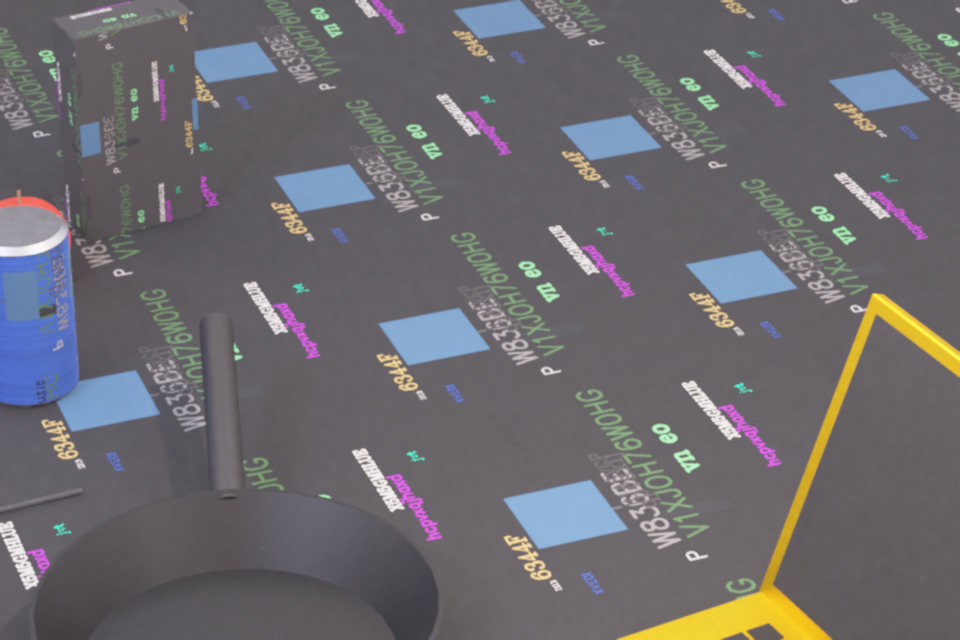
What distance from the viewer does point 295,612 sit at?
182.0 cm

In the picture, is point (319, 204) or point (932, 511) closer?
point (932, 511)

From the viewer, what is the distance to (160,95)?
7.203ft

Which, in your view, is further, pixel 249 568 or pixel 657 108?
pixel 657 108

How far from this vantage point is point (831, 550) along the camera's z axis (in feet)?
5.83

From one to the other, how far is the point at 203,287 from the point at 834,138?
530 mm

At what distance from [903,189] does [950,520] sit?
25.30 inches

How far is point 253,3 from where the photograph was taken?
2587 mm

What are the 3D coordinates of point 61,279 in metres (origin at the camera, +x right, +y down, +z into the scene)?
(-0.274, -0.027, 1.991)

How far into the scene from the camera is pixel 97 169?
86.47 inches

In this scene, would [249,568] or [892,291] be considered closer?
[249,568]

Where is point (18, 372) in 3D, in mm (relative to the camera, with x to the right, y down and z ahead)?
(-305, 35, 2007)

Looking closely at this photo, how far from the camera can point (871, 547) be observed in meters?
1.75

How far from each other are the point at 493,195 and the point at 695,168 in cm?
16.1

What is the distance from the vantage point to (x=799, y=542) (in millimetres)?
1800

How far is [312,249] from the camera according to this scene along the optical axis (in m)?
2.21

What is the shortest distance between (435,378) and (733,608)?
0.34 meters

